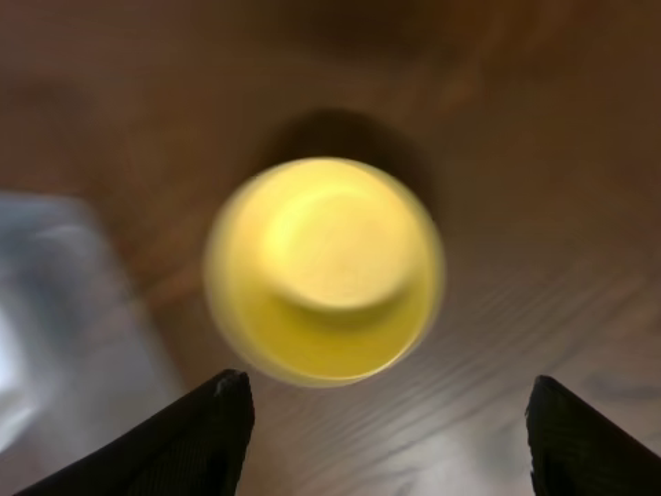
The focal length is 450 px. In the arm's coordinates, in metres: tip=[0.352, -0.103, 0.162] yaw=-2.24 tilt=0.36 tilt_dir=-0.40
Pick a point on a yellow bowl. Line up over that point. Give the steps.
Yellow bowl: at (325, 254)
Spot straight below the gripper: (415, 279)
Gap right in the image ≈ -0.056 m
Gap up in the image ≈ 0.014 m
Image right, in the arm's axes = (cos(yaw), sin(yaw)) = (cos(-2.24), sin(-2.24)) = (-0.620, -0.784)
Image up, in the arm's axes = (-sin(yaw), cos(yaw)) = (0.784, -0.620)
Move = gap right * image right + gap up * image up = -0.056 * (-0.620, -0.784) + 0.014 * (0.784, -0.620) = (0.046, 0.035) m
Goal = tip + move = (0.352, -0.103) + (0.046, 0.035) = (0.398, -0.068) m
Length of the move = sqrt(0.046^2 + 0.035^2) = 0.058 m
Lined up to begin with (within 0.02 m)? 0.058 >= 0.02, so no
